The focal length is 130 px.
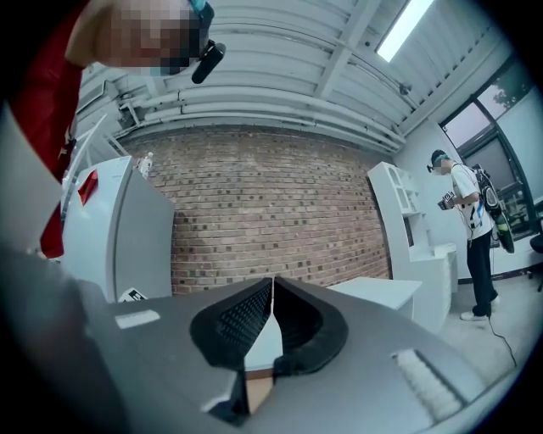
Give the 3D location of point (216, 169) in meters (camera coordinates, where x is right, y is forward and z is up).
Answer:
(-0.508, 1.069, 0.409)

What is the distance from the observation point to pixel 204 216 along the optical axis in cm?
92.9

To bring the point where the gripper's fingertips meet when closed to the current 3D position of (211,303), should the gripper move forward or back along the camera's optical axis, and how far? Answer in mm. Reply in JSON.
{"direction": "back", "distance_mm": 46}

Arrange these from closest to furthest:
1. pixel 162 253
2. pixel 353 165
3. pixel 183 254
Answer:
pixel 162 253, pixel 183 254, pixel 353 165

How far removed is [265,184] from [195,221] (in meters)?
0.662

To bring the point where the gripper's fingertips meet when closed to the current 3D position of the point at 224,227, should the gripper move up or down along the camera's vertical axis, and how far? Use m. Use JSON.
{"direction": "down", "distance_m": 0.042}

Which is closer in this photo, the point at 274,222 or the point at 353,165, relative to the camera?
the point at 274,222

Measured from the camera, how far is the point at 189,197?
949 mm

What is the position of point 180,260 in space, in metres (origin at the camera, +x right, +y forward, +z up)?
(-0.683, 0.795, -0.337)

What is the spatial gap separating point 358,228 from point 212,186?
1.447 metres

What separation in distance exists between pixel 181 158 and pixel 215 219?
75.1cm

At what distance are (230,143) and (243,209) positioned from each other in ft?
2.451

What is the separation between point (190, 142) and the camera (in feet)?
3.647

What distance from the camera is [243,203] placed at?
1.023 meters

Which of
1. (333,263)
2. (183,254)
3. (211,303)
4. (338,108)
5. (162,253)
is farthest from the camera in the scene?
(338,108)

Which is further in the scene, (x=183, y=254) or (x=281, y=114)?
(x=281, y=114)

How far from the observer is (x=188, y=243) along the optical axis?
84.6 cm

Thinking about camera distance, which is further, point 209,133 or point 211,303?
point 209,133

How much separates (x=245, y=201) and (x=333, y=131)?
1.584 m

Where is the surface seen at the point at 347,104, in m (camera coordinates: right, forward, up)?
(1.058, 1.326, 1.574)

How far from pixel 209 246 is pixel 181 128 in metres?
1.435

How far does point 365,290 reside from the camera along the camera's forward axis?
0.681 metres

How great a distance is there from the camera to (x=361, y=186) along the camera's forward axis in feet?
4.469

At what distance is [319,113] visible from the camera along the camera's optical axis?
1216 mm

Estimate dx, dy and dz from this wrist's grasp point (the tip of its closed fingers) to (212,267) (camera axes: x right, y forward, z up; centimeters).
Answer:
(-42.7, 72.6, -32.3)

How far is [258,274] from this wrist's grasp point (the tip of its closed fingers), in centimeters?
86.8

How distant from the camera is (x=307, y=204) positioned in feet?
3.714
